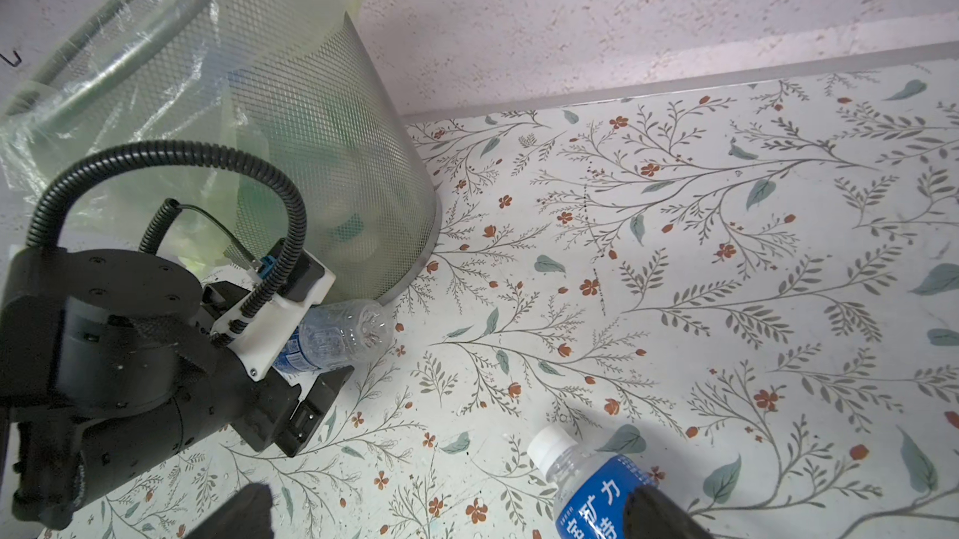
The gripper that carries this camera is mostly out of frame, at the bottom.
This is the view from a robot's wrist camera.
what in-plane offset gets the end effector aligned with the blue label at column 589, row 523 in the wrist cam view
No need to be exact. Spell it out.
right: eight centimetres and down: eleven centimetres
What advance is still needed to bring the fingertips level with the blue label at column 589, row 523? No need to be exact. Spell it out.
seven centimetres
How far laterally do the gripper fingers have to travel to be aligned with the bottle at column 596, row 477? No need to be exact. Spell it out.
right: eight centimetres
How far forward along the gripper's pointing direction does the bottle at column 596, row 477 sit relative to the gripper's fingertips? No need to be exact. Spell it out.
nine centimetres
